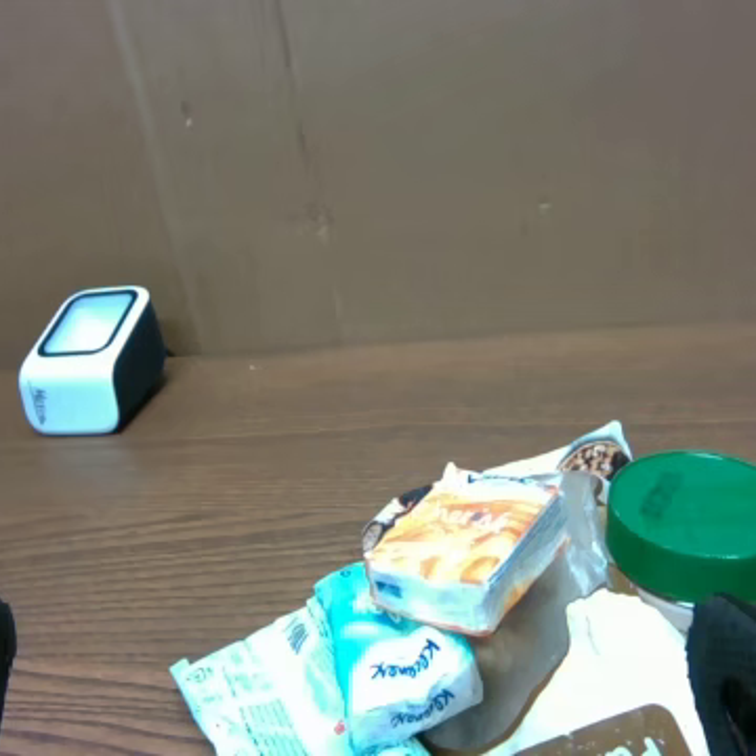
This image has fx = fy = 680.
Quick one: lateral offset from the jaws to the jar at (702, 511), in centimeters? No need to be exact. Tell me briefly. 12 cm to the right, more or less.
Per the end effector's camera, does it need to go up or down to point at the small packet at (408, 681)? Tell me briefly. Direction: down.
Is the small packet at (408, 681) to the gripper's left or to its right? Tell me briefly. Right, I think.
Forward gap along the tool axis between gripper tips and the jar at (702, 511), in centimeters? No need to be exact. Tell me briefly. Still 13 cm.
